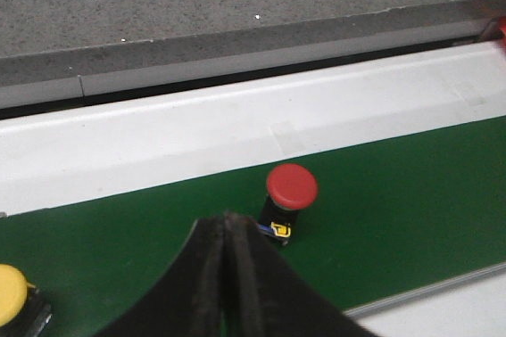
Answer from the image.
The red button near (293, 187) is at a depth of 332 mm.
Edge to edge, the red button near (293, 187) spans 39 mm.
